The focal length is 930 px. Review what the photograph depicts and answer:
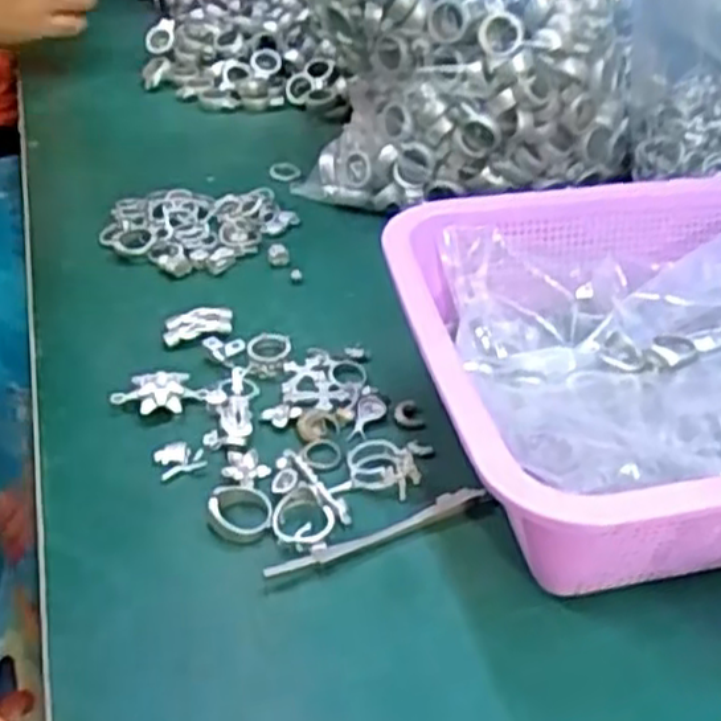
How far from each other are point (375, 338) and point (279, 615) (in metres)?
0.18

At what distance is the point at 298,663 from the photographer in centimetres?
34.7

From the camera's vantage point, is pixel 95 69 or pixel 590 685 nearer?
pixel 590 685

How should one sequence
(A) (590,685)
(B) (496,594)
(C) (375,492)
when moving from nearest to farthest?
(A) (590,685)
(B) (496,594)
(C) (375,492)

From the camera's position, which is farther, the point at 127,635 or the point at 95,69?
the point at 95,69

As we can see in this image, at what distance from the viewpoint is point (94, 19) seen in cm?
82.6

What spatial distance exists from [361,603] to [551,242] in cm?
21.5

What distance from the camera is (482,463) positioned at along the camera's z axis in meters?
0.32

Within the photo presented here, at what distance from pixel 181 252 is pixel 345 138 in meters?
0.15

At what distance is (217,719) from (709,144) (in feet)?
1.43

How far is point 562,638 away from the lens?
1.167 feet

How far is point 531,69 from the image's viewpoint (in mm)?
543

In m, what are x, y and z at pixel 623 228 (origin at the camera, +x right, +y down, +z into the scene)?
(0.141, -0.071, 0.486)

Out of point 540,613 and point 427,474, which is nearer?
point 540,613

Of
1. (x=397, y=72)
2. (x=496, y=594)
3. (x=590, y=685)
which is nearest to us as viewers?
(x=590, y=685)

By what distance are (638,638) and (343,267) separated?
29.3cm

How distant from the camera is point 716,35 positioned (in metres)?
0.59

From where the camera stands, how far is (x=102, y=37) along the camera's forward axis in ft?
2.70

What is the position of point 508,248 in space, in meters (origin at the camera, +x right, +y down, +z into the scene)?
(0.076, -0.058, 0.469)

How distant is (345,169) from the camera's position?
0.64 meters

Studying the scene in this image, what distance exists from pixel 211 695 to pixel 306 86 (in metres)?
0.56

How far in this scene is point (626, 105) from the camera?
1.966 ft

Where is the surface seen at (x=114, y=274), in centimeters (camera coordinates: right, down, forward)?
(-14.7, -5.2, 56.5)
